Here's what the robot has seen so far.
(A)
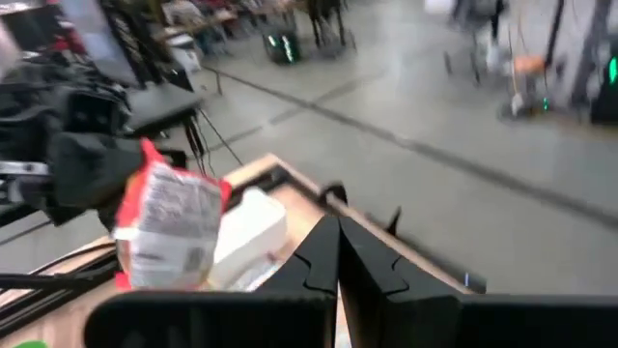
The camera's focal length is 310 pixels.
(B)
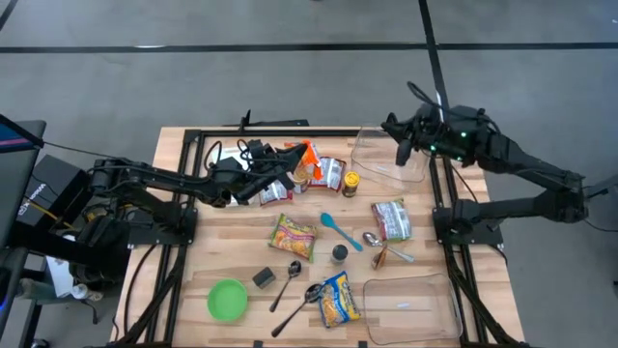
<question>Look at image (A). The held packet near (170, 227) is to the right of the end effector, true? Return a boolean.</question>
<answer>False</answer>
